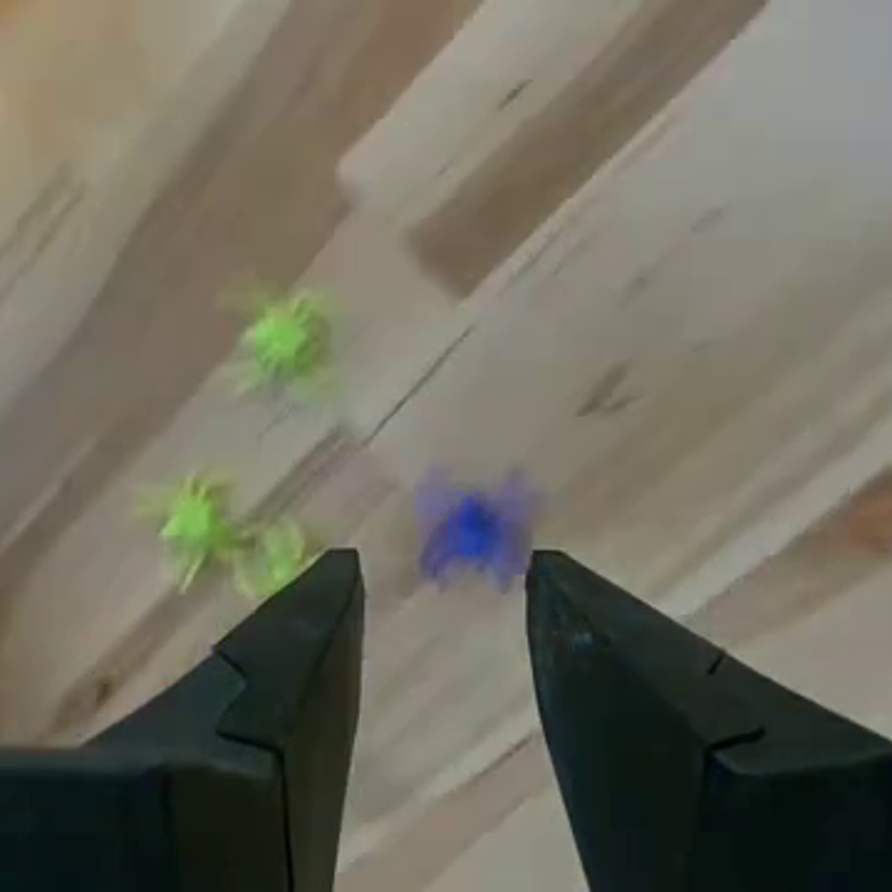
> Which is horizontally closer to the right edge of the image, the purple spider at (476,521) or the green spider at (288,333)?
the purple spider
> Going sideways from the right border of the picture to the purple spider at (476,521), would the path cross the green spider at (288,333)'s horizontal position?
no
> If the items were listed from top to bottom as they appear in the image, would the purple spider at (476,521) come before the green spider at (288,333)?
no
